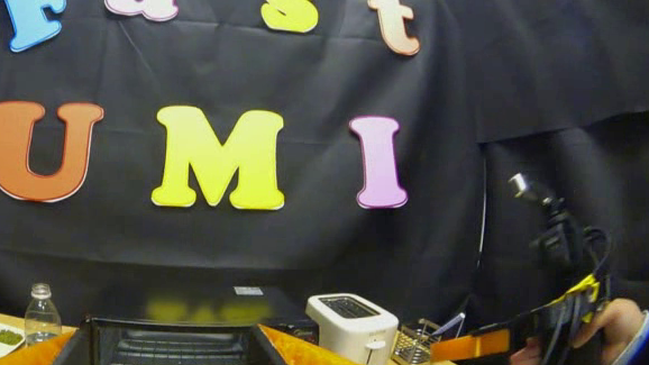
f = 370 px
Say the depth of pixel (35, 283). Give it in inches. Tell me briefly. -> The depth of pixel (35, 283) is 24.1 in.
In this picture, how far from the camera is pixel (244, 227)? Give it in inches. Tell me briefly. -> Looking through the camera, pixel (244, 227) is about 33.6 in away.
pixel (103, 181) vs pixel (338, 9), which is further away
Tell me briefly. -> Checking pixel (103, 181) against pixel (338, 9), the farther from the camera turns out to be pixel (338, 9).
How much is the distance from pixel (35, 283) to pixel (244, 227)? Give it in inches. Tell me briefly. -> Pixel (35, 283) and pixel (244, 227) sit about 21.6 in from each other.
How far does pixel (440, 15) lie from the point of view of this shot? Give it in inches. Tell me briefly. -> The z-distance from the camera to pixel (440, 15) is 47.3 in.
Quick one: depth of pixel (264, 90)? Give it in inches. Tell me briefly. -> The depth of pixel (264, 90) is 36.8 in.
